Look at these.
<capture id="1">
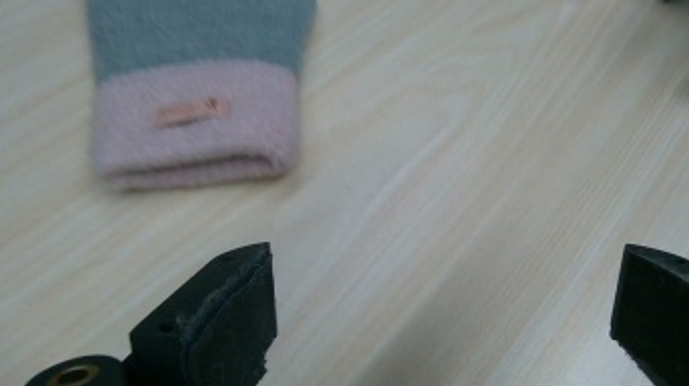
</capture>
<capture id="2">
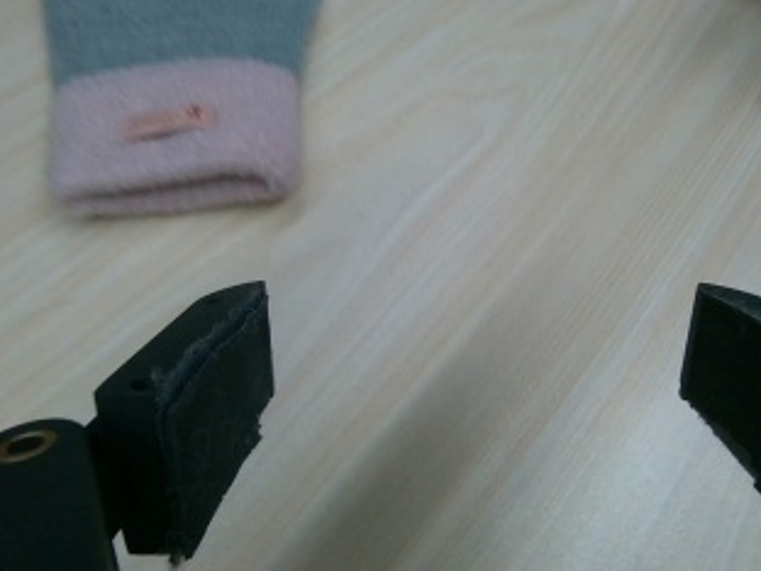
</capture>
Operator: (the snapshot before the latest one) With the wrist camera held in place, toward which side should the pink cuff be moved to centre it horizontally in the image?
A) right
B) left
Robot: A
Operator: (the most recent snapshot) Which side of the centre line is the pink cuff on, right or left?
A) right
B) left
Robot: B
